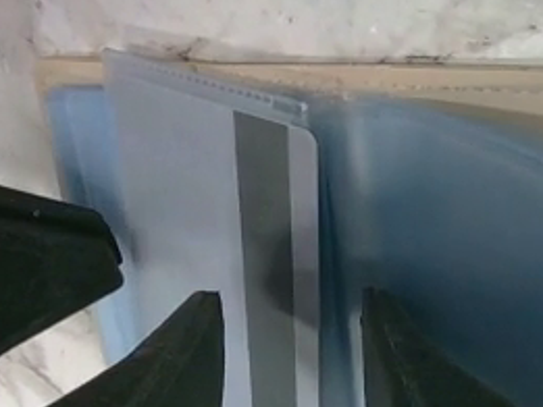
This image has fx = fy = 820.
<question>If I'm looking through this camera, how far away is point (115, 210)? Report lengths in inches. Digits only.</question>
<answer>7.2</answer>
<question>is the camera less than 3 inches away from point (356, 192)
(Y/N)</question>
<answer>N</answer>
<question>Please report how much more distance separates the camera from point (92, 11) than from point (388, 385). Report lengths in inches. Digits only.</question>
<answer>3.1</answer>
